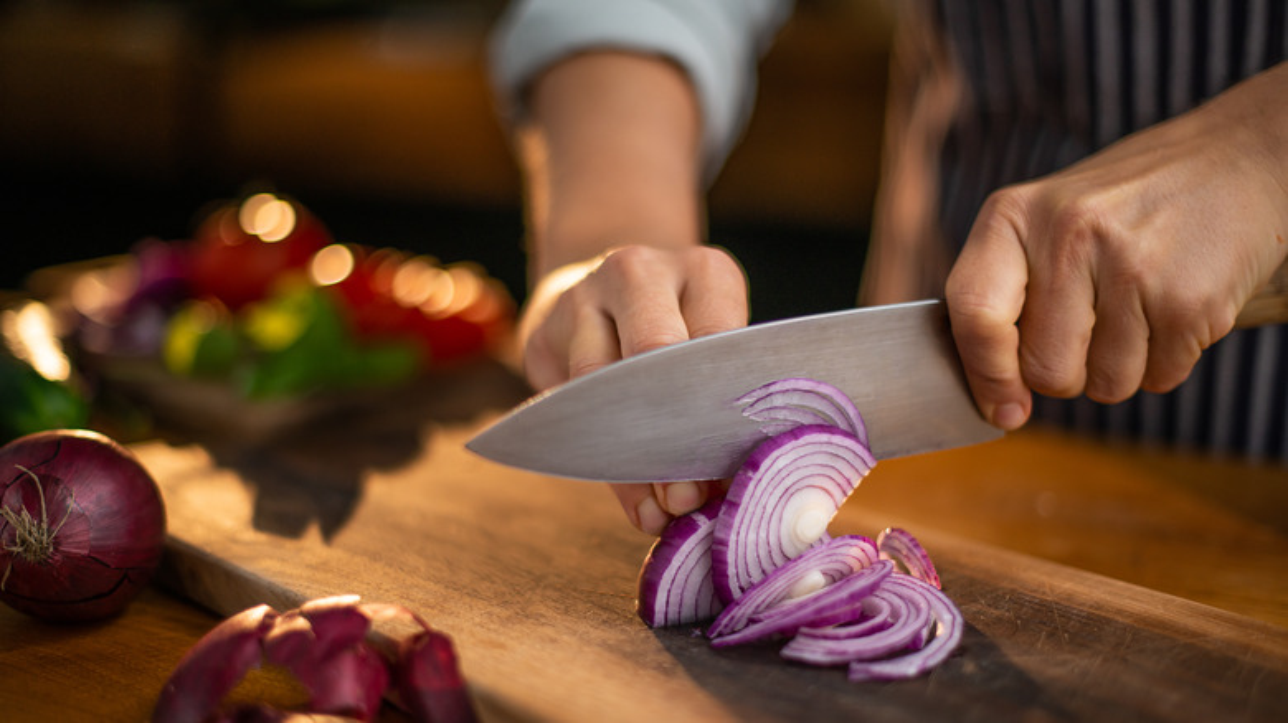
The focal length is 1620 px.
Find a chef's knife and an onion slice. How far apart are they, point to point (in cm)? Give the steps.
Chef's knife: at (730, 365), depth ≈ 56.4 cm
Onion slice: at (814, 608), depth ≈ 52.4 cm
Offset across the image ≈ 8.3 cm
Depth offset = 56.4 − 52.4 = 4.0 cm
Total distance = √(offset across the image² + depth offset²) = √(8.3² + 4.0²) = 9.2 cm
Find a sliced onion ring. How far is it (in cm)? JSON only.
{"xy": [783, 502], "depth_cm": 54.8}
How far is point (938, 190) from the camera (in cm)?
82.8
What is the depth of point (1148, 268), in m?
0.553
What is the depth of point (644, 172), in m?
0.719
